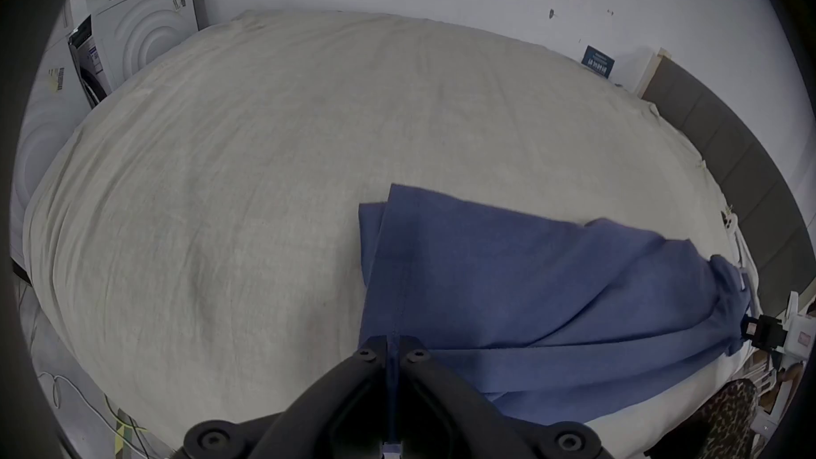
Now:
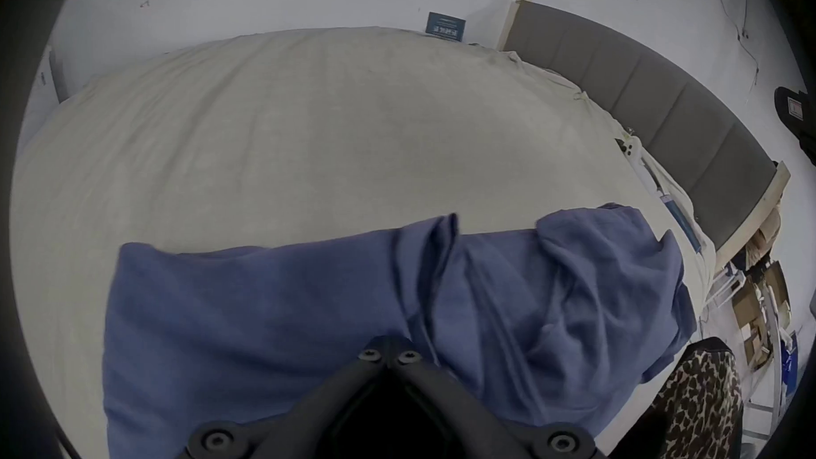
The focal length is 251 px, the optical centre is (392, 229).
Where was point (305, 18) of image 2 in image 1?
[482, 20]
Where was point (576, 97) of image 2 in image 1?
[698, 164]
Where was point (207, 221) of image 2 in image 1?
[584, 204]
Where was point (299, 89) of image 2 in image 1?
[565, 113]
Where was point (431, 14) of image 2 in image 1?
[588, 48]
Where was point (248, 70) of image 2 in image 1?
[501, 70]
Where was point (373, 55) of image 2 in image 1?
[579, 90]
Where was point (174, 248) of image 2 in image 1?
[574, 216]
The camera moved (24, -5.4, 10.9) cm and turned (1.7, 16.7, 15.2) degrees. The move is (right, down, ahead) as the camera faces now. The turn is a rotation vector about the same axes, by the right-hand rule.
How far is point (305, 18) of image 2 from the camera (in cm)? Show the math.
In image 1: (482, 20)
Lens distortion: too large to triangulate
Depth ≈ 70.5 cm
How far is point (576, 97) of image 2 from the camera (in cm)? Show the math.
In image 1: (698, 164)
Lens distortion: too large to triangulate
Depth ≈ 55.4 cm
